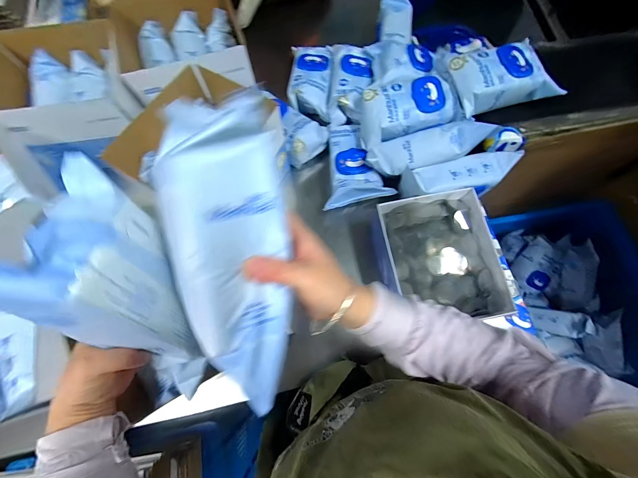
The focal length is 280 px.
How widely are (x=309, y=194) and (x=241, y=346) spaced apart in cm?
54.2

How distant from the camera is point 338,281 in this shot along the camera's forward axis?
9.73 inches

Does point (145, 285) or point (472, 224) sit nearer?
point (145, 285)

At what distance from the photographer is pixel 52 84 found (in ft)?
2.053

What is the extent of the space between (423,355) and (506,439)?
0.099 m

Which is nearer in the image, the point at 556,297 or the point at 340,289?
the point at 340,289

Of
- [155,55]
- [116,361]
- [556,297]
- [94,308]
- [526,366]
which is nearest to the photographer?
[94,308]

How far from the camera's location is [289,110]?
645 millimetres

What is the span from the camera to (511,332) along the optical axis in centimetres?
27.9

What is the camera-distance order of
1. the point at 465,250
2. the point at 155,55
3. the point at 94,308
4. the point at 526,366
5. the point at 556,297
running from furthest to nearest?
the point at 556,297 → the point at 155,55 → the point at 465,250 → the point at 526,366 → the point at 94,308

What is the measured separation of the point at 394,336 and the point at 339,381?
0.646ft

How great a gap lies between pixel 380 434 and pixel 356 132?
0.588 metres

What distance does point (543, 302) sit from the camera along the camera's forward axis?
100.4cm

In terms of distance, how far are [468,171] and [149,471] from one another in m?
0.870

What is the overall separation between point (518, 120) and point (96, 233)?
0.834m

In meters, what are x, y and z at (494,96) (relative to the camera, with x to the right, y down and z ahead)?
(0.344, -0.280, 0.547)

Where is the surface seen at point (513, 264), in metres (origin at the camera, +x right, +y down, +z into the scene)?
(0.737, 0.098, 1.054)

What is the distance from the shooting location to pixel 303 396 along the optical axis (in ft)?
1.412

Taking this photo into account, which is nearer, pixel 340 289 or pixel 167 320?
pixel 340 289

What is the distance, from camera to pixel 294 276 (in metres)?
0.230

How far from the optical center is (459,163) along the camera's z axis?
0.579 meters

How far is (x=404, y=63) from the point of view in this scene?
23.94 inches

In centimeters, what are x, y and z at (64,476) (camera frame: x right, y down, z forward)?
(-22.2, 20.7, 24.3)
